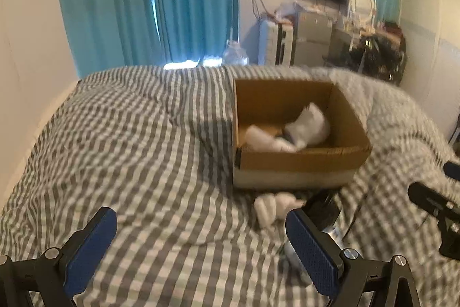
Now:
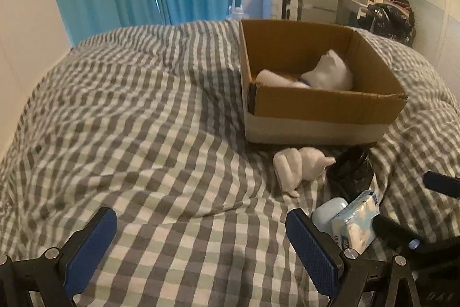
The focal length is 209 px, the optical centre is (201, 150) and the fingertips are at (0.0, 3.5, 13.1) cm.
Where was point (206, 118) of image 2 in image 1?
[202, 169]
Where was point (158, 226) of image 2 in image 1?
[169, 251]
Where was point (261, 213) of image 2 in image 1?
[242, 244]
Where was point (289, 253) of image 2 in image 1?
[261, 273]
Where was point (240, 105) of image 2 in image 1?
[230, 154]
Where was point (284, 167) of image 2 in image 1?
[262, 210]
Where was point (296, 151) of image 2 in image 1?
[272, 198]
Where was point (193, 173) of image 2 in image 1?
[193, 214]
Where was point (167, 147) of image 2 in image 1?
[173, 194]
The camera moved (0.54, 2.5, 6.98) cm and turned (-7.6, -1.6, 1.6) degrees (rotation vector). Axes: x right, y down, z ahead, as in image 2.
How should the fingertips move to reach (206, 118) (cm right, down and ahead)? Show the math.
Same point in image 1: (202, 169)
Lens distortion: small
With the camera's turn undone = (202, 169) rotated by (7.6, 1.6, -1.6) degrees = (208, 141)
Disparity in y = 141 - 118 = 23 px
Pixels from centre = 141 - 150 = -9 px
Depth = (focal length * move down - pixels from centre * move ahead) / disparity = (209 * 2.5 - (-9) * 6.98) / 23 = (522.5 - (-62.82)) / 23 = 585.32 / 23 = 25.4 cm
Right of the camera = (x - centre x) * depth / focal length = (206 - 201) * 25.4 / 209 = 0.6 cm
Down from the camera = (y - centre y) * depth / focal length = (118 - 150) * 25.4 / 209 = -3.9 cm
Offset = (right, down, depth) - fingertips = (0.6, -3.9, 25.4) - (0.0, 3.5, 13.1) = (0.6, -7.4, 12.3) cm
Between the fingers? no
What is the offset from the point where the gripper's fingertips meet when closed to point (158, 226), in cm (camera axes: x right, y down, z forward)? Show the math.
Same point in image 1: (169, 251)
Lens distortion: large, but it has little effect on this depth
With the camera's turn undone = (169, 251) rotated by (7.6, 1.6, -1.6) degrees = (179, 219)
Disparity in x = 179 - 158 = 21 px
Pixels from centre = 179 - 201 = -22 px
Depth = (focal length * move right - pixels from centre * move ahead) / disparity = (209 * 0.54 - (-22) * 6.98) / 21 = (112.86 - (-153.56)) / 21 = 266.42 / 21 = 12.7 cm
Right of the camera ≈ -2.8 cm
Down from the camera ≈ 4.9 cm
Offset = (right, down, depth) - fingertips = (-2.8, 4.9, 12.7) - (0.0, 3.5, 13.1) = (-2.8, 1.4, -0.4) cm
Between the fingers? maybe
